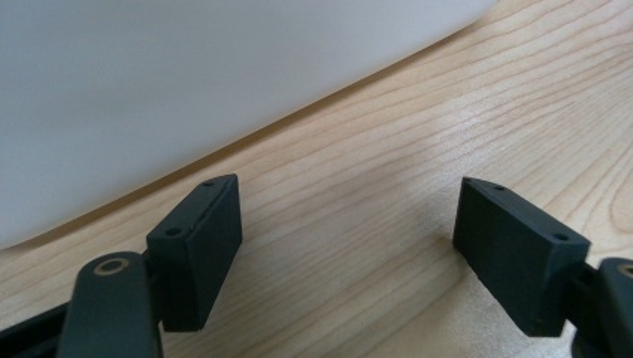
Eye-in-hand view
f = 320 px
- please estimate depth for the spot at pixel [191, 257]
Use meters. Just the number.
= 0.064
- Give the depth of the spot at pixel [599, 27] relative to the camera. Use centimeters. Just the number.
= 15.6
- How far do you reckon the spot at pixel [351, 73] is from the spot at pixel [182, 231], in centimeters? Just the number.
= 8.5
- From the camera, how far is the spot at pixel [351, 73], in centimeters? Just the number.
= 12.0
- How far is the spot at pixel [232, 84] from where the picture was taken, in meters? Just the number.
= 0.098
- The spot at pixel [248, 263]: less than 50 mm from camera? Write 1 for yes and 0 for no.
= 0
